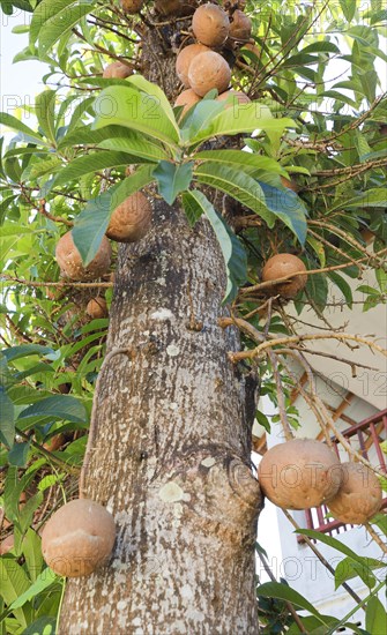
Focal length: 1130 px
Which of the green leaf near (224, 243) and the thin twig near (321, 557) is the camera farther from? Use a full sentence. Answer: Of the green leaf near (224, 243) and the thin twig near (321, 557), the more remote from the camera is the thin twig.
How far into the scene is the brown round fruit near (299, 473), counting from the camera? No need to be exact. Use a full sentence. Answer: The brown round fruit near (299, 473) sits 7 feet from the camera.
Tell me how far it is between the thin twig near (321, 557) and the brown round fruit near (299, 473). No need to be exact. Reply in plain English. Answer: Straight-line distance, the thin twig near (321, 557) to the brown round fruit near (299, 473): 2 feet.
